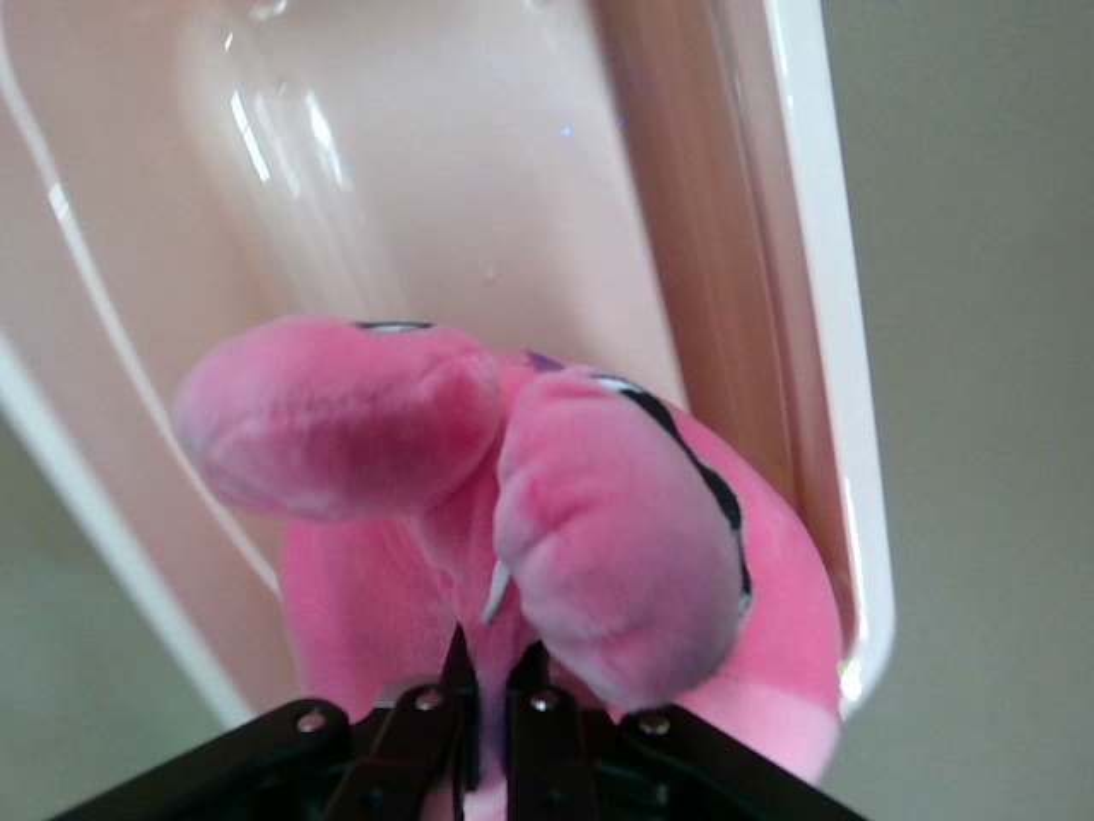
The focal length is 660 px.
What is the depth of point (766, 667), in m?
0.153
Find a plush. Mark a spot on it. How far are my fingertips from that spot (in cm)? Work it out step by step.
Where the fingertips would meet: at (507, 654), depth: about 16.4 cm
Plush: at (515, 496), depth: about 11.0 cm
Ahead = object depth - fingertip depth = 11.0 - 16.4 = -5.4 cm
Right of the fingertips: about 0.5 cm
Down from the fingertips: about -4.6 cm
Straight-line distance = sqrt(ahead^2 + right^2 + down^2) = sqrt((-5.4)^2 + 0.5^2 + (-4.6)^2) = 7.1 cm
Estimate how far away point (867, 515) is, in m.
0.198
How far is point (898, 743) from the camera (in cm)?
42.0
